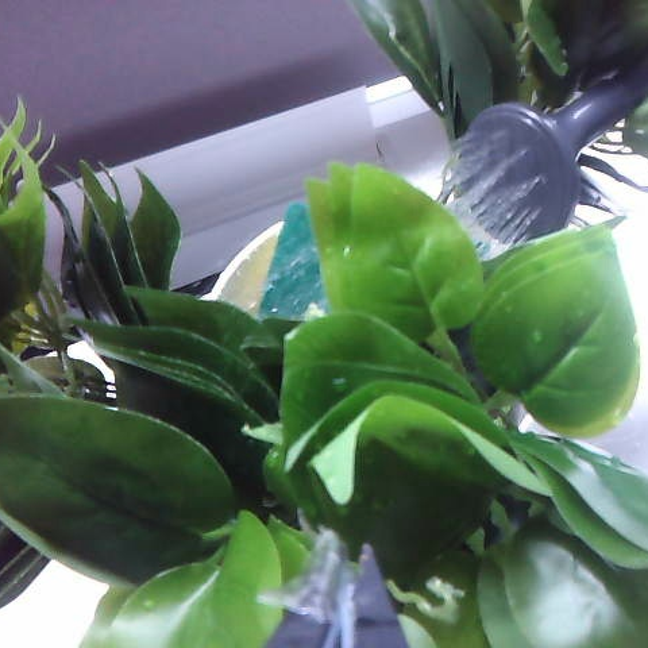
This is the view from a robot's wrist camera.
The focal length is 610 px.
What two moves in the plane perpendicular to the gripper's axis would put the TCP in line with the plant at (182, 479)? Move the gripper 4.4 centimeters left and 2.3 centimeters down.
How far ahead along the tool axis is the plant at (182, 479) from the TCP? About 4.4 centimeters, forward only.
